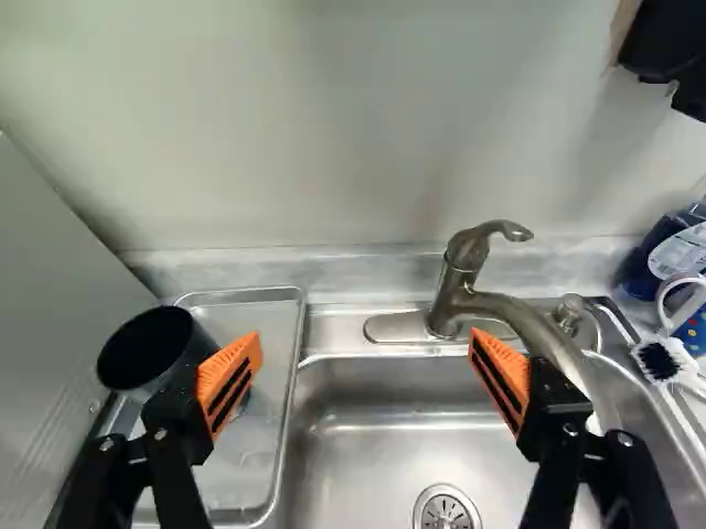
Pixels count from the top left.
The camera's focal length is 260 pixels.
Question: How far off is the faucet at (447,303) from whoever took this picture?
Options: 42.5 in | 14.2 in | 8.2 in | 24.5 in
Answer: 14.2 in

Question: the spot at (117,463) vs the spot at (405,258), which is further away
Options: the spot at (117,463) | the spot at (405,258)
Answer: the spot at (405,258)

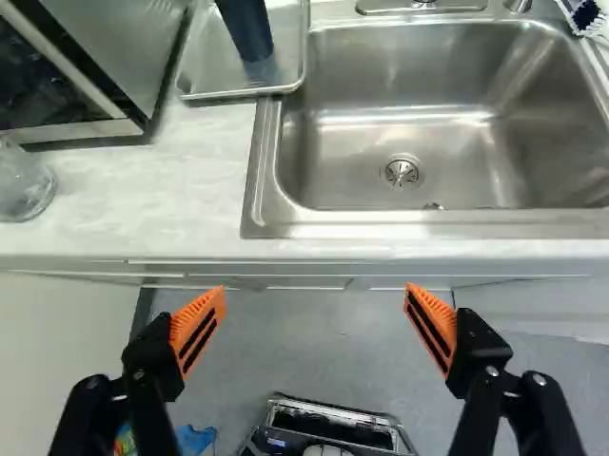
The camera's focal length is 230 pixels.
Question: How far off is the cup at (245,27) from whoever took this picture?
Options: 8.4 in | 14.2 in
Answer: 14.2 in

Question: the tray at (223,93) vs the sink basin at (357,142), which is further away
Options: the tray | the sink basin
Answer: the sink basin

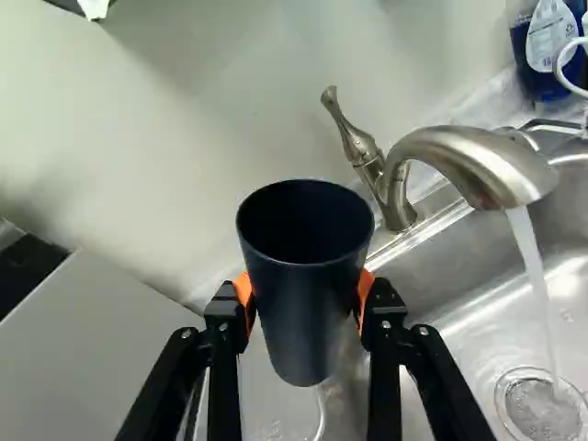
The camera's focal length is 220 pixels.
Question: How far off is the spot at (87,154) from whoever took this picture?
Options: 20.9 in | 7.1 in | 14.6 in | 10.2 in
Answer: 14.6 in

Question: the soap bottle at (546,47) vs the spot at (413,353), which is further away
Options: the soap bottle at (546,47) | the spot at (413,353)
Answer: the soap bottle at (546,47)

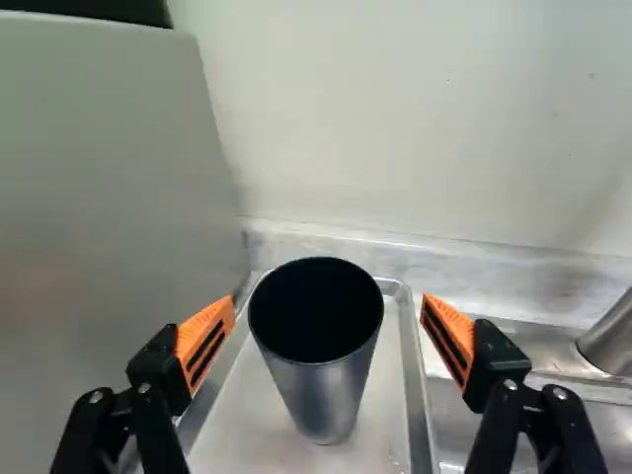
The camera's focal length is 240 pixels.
Question: How far off is the tray at (248,434) from whoever took this picture?
Options: 19.0 in | 9.1 in
Answer: 9.1 in

Question: the cup at (330,394) vs the spot at (176,17), which is further away
Options: the cup at (330,394) | the spot at (176,17)
Answer: the spot at (176,17)

